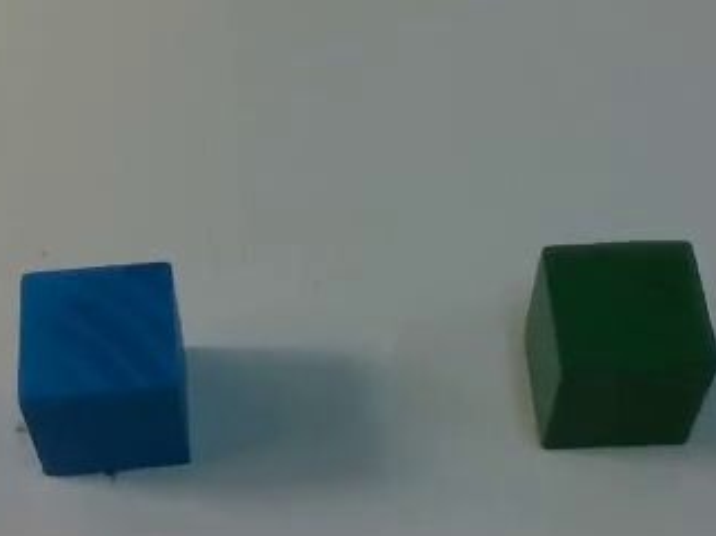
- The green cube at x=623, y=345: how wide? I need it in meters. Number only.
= 0.06
